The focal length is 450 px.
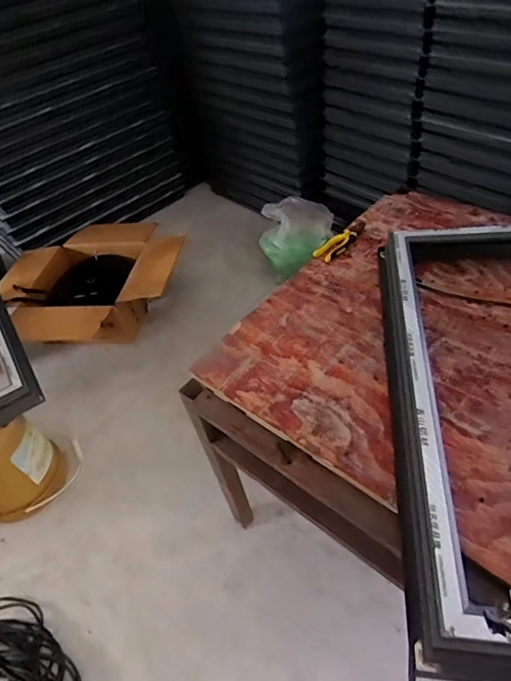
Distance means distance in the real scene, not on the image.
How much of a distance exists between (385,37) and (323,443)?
6.060ft

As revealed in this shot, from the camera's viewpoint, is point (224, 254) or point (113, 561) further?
point (224, 254)

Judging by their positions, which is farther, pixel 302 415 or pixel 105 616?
pixel 105 616

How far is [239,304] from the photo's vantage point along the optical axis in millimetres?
2195

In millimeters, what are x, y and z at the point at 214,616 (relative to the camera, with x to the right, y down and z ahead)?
(-117, 805, 1330)

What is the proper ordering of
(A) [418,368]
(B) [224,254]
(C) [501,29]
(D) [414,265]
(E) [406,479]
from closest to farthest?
(E) [406,479] < (A) [418,368] < (D) [414,265] < (C) [501,29] < (B) [224,254]

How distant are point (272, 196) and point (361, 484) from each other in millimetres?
2226

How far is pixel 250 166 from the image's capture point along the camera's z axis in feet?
8.870

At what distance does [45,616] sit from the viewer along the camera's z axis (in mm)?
1377

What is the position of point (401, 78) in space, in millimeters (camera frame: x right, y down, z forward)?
(627, -1127, 1887)

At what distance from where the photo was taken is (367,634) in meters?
1.263

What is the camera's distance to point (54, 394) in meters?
1.905

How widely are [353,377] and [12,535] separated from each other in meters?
1.341

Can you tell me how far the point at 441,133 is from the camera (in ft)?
6.123

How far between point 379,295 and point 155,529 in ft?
3.493

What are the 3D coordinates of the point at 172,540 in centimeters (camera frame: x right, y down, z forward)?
(-27.1, 65.6, 149.5)

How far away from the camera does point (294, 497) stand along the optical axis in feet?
2.972

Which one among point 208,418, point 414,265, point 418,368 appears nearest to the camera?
point 418,368

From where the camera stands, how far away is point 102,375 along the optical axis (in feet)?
6.669

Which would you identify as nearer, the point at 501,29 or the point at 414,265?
the point at 414,265

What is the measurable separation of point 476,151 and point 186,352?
1521mm

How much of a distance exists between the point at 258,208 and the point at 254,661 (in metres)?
2.330

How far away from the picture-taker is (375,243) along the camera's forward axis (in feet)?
4.023
